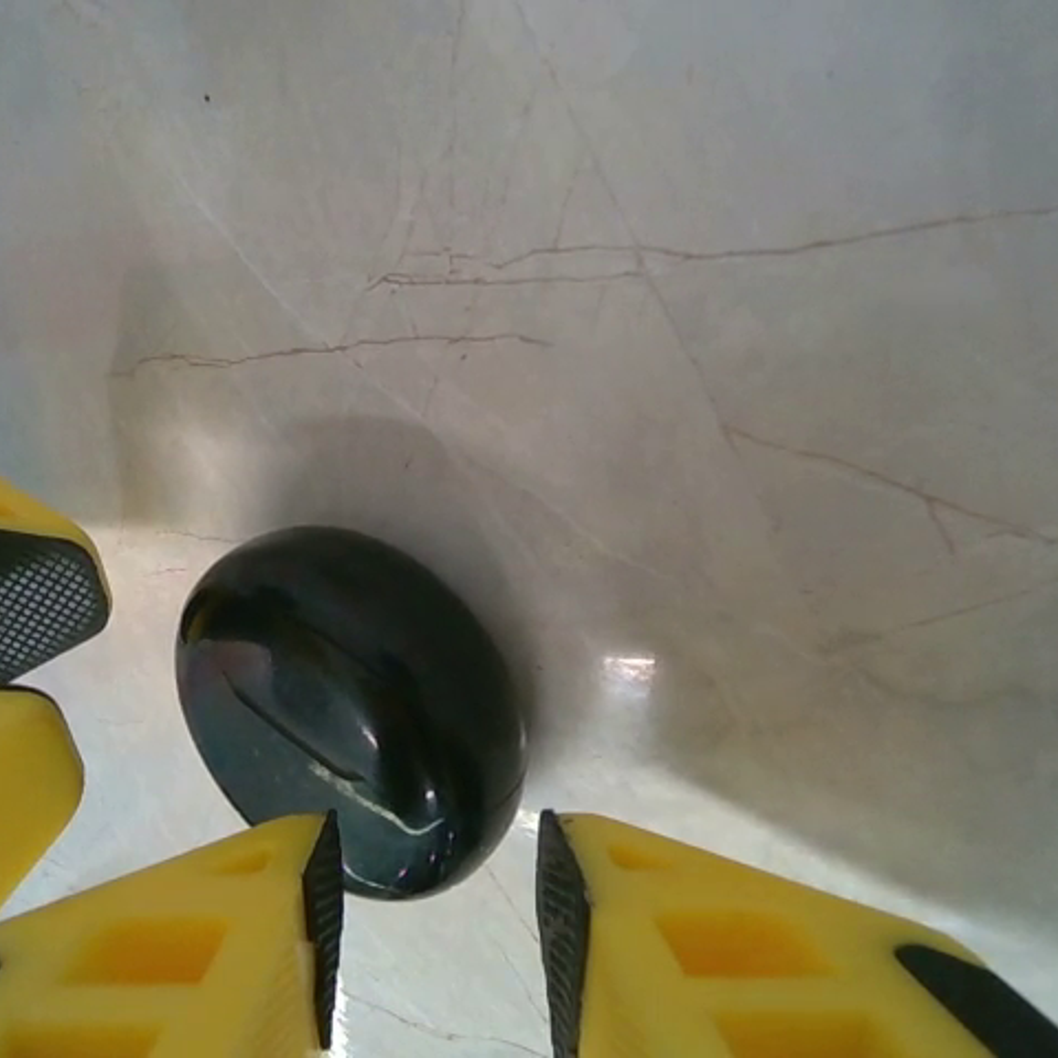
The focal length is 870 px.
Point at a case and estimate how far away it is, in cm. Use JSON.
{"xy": [347, 695], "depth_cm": 9.3}
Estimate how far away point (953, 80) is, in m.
0.060
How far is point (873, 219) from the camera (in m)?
0.066
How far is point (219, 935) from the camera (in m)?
0.067
